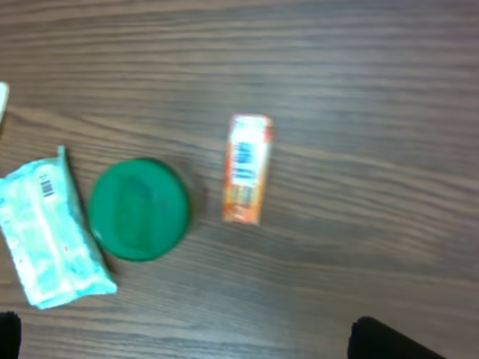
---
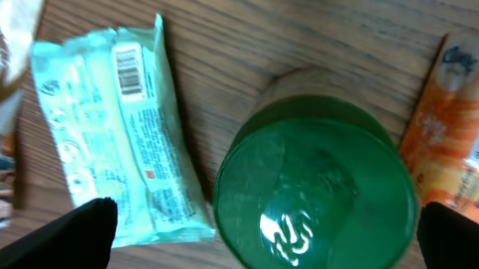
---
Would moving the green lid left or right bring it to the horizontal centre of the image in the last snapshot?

left

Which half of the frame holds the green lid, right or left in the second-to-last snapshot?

left

